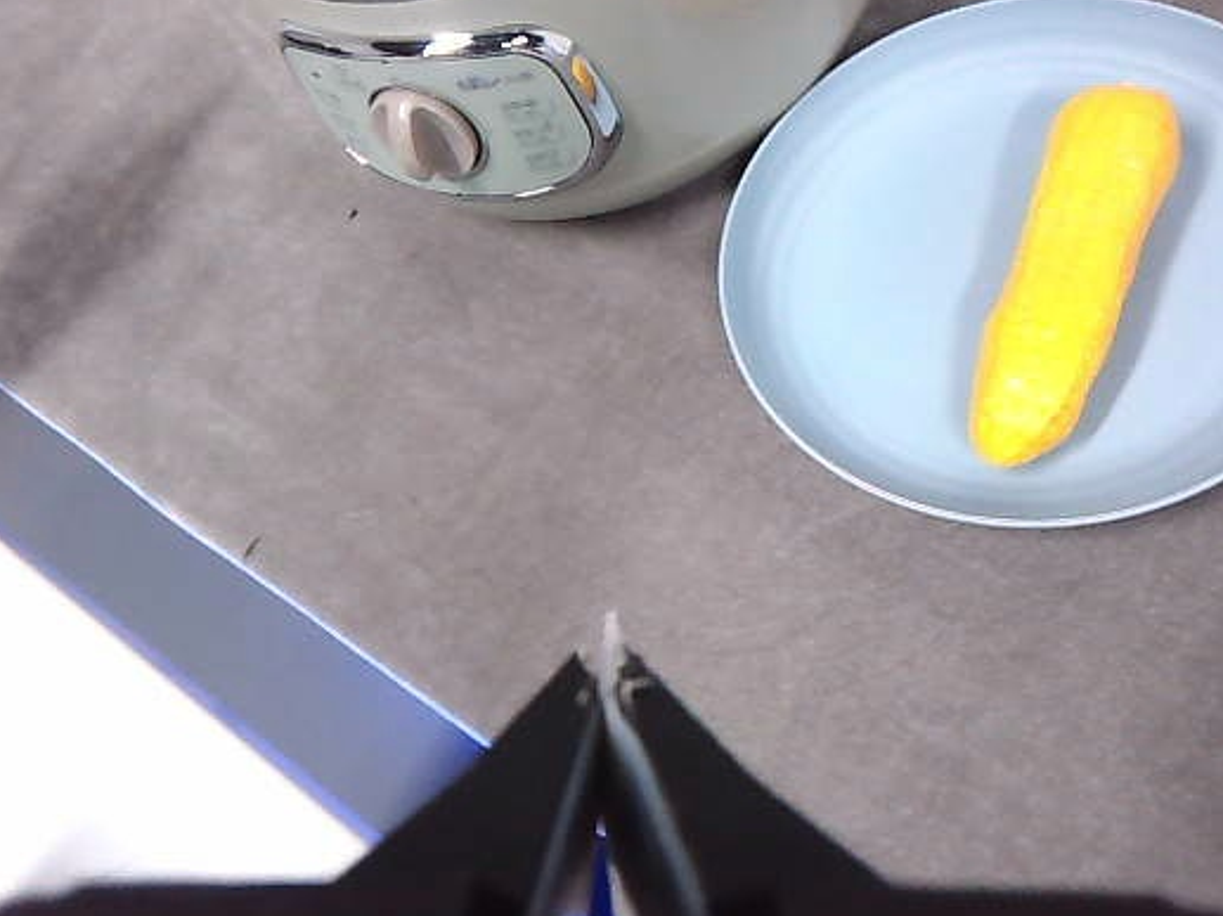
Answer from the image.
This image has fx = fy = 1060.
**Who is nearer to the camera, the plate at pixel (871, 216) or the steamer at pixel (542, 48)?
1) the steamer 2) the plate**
1) the steamer

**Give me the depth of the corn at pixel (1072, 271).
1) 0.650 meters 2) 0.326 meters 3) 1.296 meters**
2) 0.326 meters

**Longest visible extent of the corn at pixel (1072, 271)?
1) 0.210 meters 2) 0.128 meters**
2) 0.128 meters

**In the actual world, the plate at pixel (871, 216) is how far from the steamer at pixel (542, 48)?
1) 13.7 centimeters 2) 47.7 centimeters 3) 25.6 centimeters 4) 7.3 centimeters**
1) 13.7 centimeters

